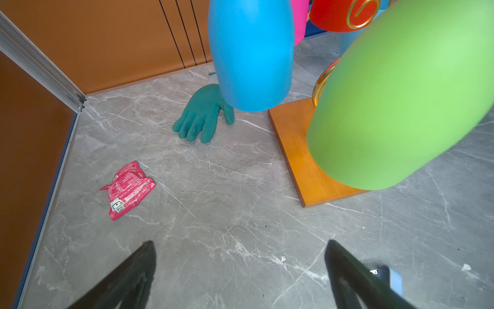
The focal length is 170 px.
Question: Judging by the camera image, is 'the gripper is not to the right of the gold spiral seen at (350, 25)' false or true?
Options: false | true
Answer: true

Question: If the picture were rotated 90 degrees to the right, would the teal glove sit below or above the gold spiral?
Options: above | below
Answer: above

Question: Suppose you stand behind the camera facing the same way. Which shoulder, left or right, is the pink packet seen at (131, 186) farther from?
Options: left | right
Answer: right

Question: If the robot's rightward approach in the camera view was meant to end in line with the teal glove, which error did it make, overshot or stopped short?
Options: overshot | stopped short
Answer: overshot

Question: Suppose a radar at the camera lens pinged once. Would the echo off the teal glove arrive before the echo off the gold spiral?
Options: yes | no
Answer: no

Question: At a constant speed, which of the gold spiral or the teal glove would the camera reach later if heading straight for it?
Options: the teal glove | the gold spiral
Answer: the teal glove

